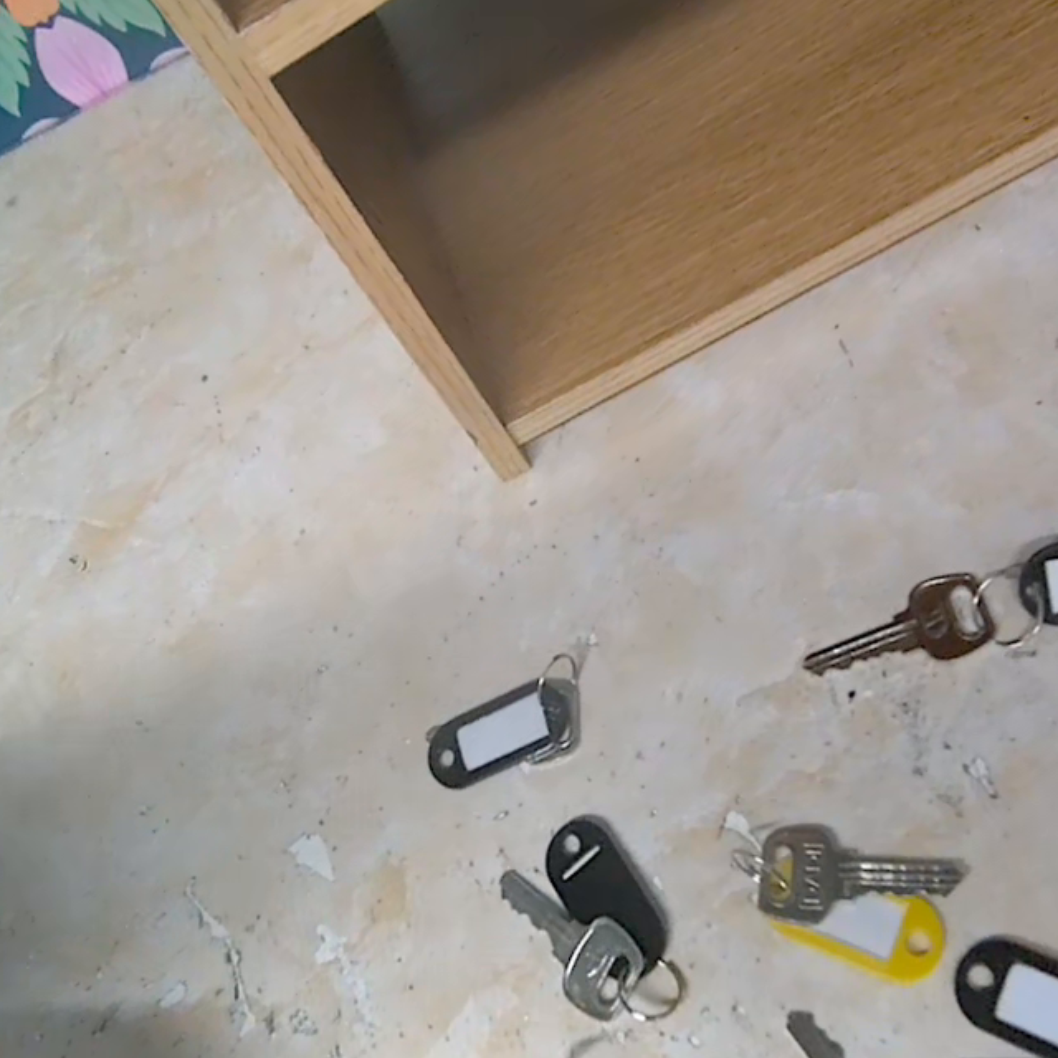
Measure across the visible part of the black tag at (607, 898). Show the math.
Real size ≈ 4.7 cm
Endpoints: (559, 829), (653, 964)
Size in the image = √((653 - 559)² + (964 - 829)²) = 165 px
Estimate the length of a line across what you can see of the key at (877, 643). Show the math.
Real size ≈ 5.1 cm
Endpoints: (809, 671), (983, 602)
Size in the image = √((983 - 809)² + (671 - 602)²) = 187 px
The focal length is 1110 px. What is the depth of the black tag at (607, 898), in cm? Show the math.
Depth = focal length · real size / size in the image = 1110 · 4.7 / 165 = 31.6 cm
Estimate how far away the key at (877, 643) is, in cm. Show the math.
Depth = focal length · real size / size in the image = 1110 · 5.1 / 187 = 30.3 cm
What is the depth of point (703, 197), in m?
0.385
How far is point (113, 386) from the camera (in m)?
0.487
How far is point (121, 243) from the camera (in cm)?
52.2
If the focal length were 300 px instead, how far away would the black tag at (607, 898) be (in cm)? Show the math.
Depth = focal length · real size / size in the image = 300 · 4.7 / 165 = 8.5 cm
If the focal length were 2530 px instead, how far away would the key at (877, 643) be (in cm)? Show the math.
Depth = focal length · real size / size in the image = 2530 · 5.1 / 187 = 69.0 cm
